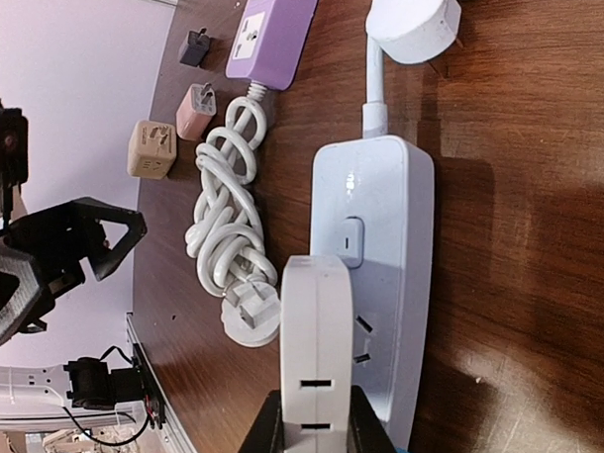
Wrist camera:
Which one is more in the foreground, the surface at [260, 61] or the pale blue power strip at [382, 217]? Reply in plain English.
Between the surface at [260, 61] and the pale blue power strip at [382, 217], the one closer to the camera is the pale blue power strip at [382, 217].

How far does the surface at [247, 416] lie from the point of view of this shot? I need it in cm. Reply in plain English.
By my estimate, the surface at [247, 416] is 24.2cm from the camera.

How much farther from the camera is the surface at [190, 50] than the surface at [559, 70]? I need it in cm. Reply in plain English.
Relative to the camera, the surface at [190, 50] is deeper than the surface at [559, 70] by 26.1cm.

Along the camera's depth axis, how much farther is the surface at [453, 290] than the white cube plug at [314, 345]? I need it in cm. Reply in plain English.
The surface at [453, 290] is farther from the camera than the white cube plug at [314, 345] by 4.5cm.

